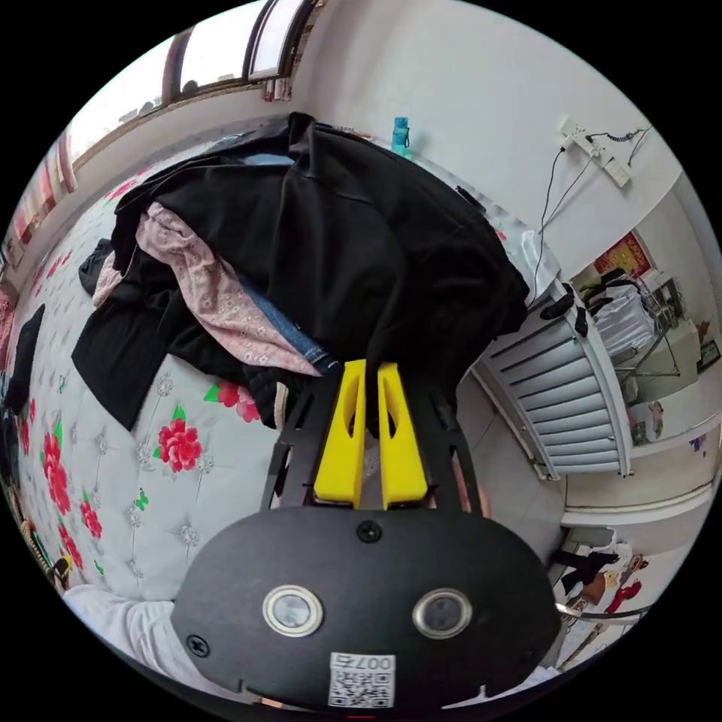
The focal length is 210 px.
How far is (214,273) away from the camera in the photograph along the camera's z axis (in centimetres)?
24.2

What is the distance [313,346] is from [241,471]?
201 mm

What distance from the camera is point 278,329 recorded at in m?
0.229

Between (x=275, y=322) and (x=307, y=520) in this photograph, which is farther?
(x=275, y=322)

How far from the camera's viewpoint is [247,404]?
277 millimetres

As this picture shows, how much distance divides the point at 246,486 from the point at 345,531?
27.3cm

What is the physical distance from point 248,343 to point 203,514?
0.251 meters

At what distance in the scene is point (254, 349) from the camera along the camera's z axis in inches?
9.22

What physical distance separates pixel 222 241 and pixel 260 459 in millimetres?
297

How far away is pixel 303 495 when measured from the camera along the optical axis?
0.058 m

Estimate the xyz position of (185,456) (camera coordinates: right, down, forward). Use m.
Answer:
(-0.256, 0.125, 0.227)

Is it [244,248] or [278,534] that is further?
[244,248]

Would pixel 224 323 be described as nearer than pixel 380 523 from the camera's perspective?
No

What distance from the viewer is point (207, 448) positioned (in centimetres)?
24.0

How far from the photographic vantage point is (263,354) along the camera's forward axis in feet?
0.753

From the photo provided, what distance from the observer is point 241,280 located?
9.88 inches

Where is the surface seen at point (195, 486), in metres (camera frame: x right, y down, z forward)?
(-0.237, 0.166, 0.215)

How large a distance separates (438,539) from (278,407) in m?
0.188

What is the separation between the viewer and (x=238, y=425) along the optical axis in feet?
0.867

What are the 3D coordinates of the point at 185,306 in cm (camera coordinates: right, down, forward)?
(-26.4, -9.4, 24.2)
